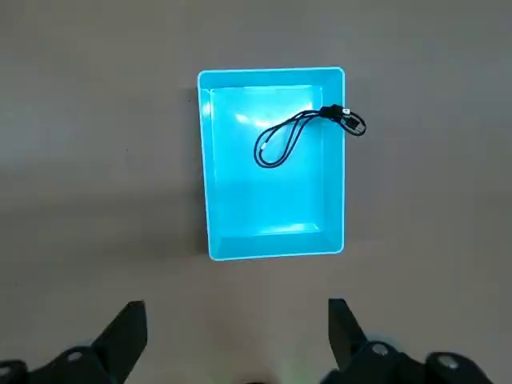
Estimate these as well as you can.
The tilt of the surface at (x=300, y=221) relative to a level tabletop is 1 deg.
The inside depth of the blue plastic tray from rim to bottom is 91 mm.
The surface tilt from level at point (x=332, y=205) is 85 deg.
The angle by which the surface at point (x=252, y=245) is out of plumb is 5 deg.
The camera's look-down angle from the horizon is 80 deg.
